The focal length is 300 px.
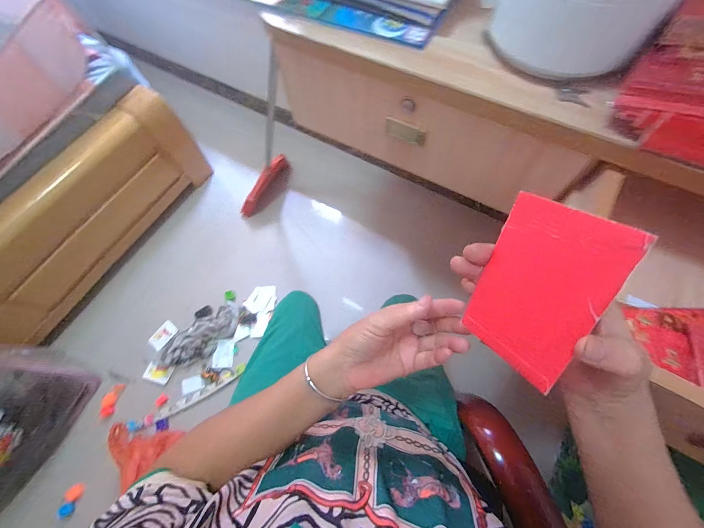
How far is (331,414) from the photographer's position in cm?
38.4

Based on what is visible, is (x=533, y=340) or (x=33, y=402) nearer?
(x=533, y=340)

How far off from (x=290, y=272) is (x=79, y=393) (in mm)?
870

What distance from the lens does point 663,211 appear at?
419 mm

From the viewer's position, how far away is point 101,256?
1197 mm

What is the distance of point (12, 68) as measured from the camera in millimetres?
858

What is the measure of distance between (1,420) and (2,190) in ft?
2.258

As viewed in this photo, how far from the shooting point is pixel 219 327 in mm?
1121

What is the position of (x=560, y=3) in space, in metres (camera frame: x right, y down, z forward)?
(0.233, -0.291, 0.330)

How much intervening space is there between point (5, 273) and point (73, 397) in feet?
1.534

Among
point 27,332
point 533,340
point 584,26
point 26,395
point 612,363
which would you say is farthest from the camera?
point 27,332

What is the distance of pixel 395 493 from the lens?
0.855 ft

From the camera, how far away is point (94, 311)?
1.251m

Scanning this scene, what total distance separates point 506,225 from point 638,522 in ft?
0.817

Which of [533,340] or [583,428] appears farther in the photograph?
[583,428]

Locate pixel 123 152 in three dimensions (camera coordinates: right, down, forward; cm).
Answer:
(-83.7, -40.7, 108.6)

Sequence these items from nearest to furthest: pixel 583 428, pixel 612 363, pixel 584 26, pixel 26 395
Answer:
pixel 612 363 → pixel 583 428 → pixel 584 26 → pixel 26 395

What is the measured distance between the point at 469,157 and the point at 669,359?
1.239 ft

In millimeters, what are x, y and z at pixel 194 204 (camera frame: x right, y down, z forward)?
(-742, -279, 1396)

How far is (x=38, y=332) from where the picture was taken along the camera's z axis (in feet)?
3.643

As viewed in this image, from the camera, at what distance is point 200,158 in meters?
1.334

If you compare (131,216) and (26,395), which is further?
(131,216)

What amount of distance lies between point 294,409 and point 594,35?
517 mm
